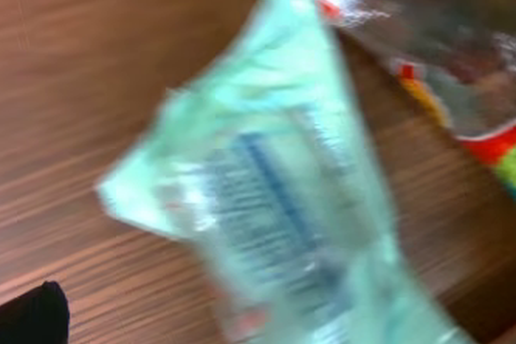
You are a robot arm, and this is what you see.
- Fingertips to the pale teal packet near (x=247, y=178), what's the distance? Tell me briefly.
- About 4.2 cm straight-line.
